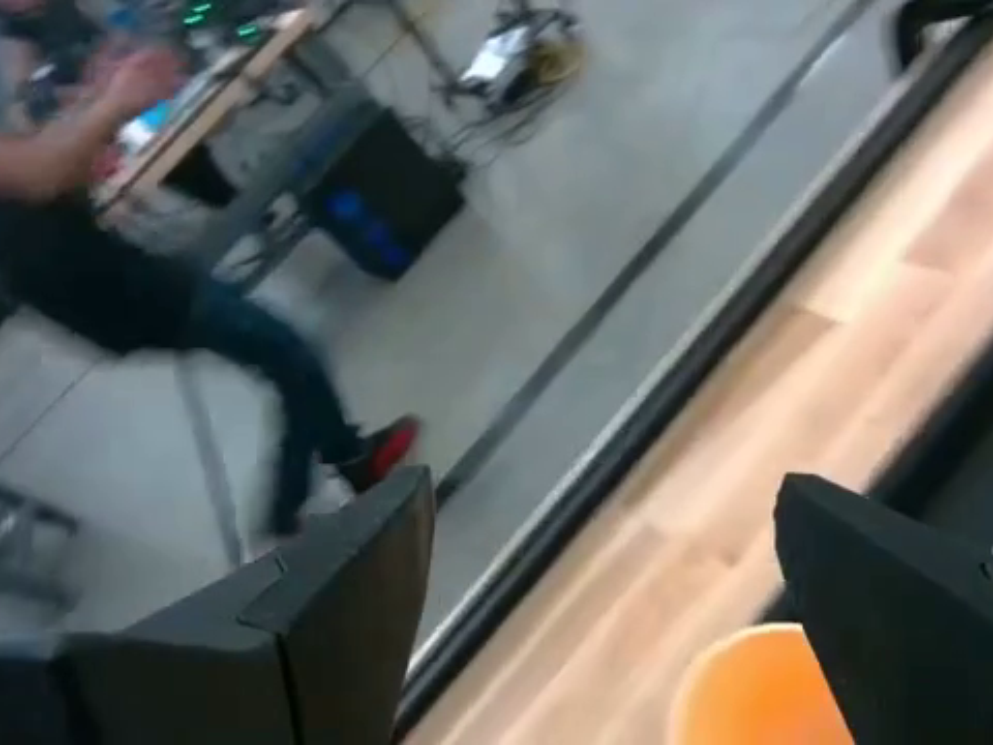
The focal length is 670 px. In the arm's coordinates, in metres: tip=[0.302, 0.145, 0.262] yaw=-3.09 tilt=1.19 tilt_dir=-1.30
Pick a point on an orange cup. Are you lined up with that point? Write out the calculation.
Orange cup: at (766, 683)
Spot straight below the gripper: below the picture
Offset right in the picture ≈ -0.022 m
Offset up in the picture ≈ 0.039 m
Picture right, in the arm's axes = (cos(yaw), sin(yaw)) = (cos(-3.09), sin(-3.09)) = (-0.999, -0.052)
Picture up, in the arm's axes = (-sin(yaw), cos(yaw)) = (0.052, -0.999)
Move = offset right · picture right + offset up · picture up = -0.022 · (-0.999, -0.052) + 0.039 · (0.052, -0.999) = (0.024, -0.038) m
Target = tip + move = (0.302, 0.145) + (0.024, -0.038) = (0.326, 0.107) m
Distance to move = √(0.024² + (-0.038)²) = 0.045 m
Lined up (within 0.02 m)? 0.045 ≥ 0.02, so no
